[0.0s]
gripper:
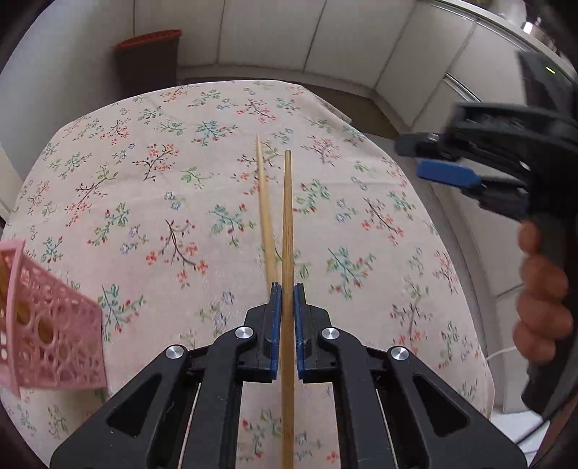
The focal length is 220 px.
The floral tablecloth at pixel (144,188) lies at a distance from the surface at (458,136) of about 26.0 cm.
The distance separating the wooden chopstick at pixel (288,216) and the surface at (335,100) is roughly 101.8 cm.
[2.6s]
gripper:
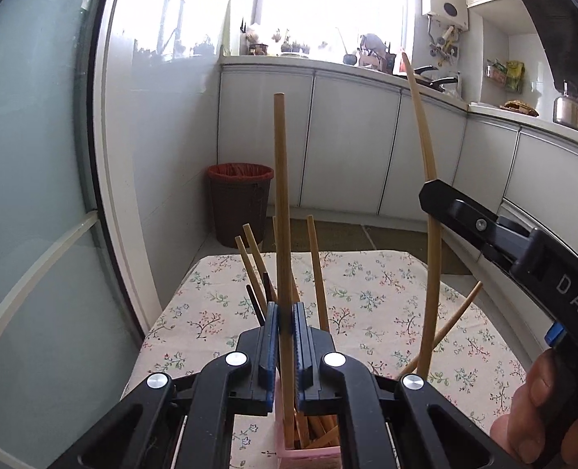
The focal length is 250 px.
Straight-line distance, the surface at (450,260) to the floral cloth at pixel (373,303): 94.0 cm.
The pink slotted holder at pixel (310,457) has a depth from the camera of 12.7 cm.
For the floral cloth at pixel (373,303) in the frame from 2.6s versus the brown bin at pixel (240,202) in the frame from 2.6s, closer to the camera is the floral cloth.
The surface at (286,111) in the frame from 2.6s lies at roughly 100.7 cm from the camera.
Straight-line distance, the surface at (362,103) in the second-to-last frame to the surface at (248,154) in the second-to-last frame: 104.2 cm.
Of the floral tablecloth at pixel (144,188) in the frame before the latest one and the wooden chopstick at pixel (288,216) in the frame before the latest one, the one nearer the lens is the wooden chopstick.
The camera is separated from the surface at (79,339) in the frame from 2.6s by 18.1 cm.
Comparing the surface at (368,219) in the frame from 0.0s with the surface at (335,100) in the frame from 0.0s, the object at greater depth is the surface at (335,100) in the frame from 0.0s.
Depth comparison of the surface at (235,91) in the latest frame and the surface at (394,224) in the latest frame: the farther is the surface at (394,224) in the latest frame.
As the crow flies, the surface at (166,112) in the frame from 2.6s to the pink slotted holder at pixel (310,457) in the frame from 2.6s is 72.3 cm.
